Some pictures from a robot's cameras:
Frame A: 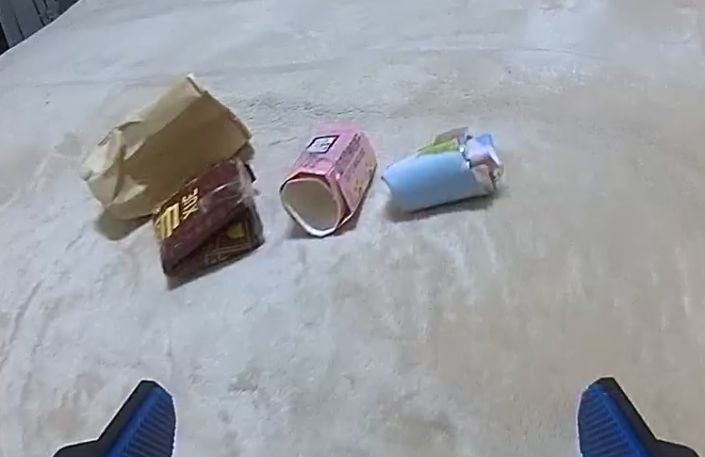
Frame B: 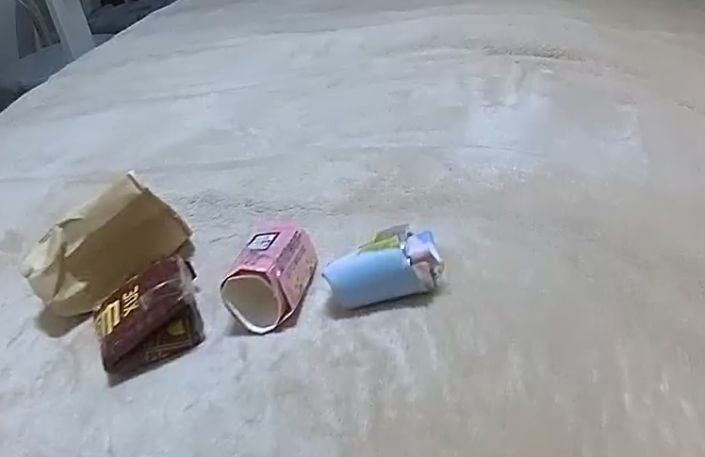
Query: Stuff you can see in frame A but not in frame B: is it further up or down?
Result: down
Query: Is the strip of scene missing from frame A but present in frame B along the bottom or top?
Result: top
